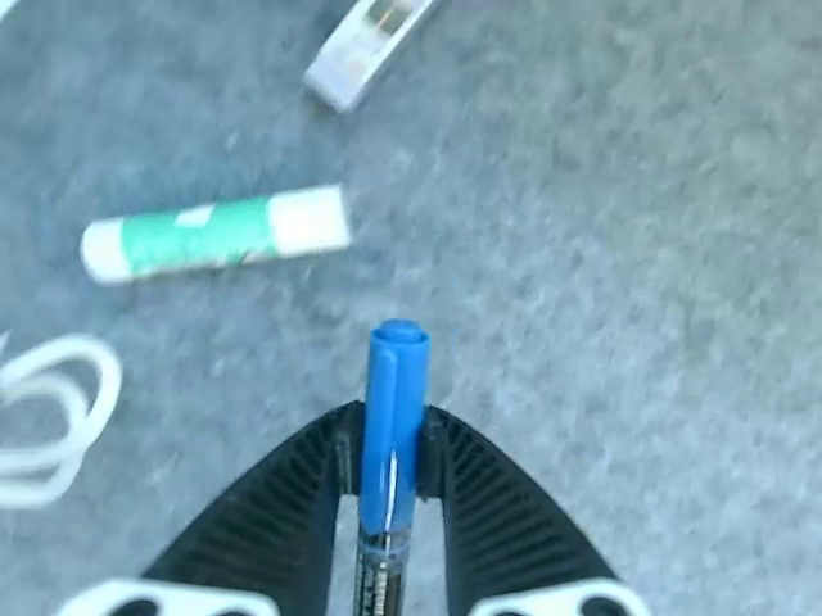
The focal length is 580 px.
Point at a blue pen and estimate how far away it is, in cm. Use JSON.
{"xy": [398, 353], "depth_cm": 11.7}
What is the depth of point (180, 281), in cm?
19.8
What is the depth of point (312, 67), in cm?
17.4
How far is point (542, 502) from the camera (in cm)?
9.7
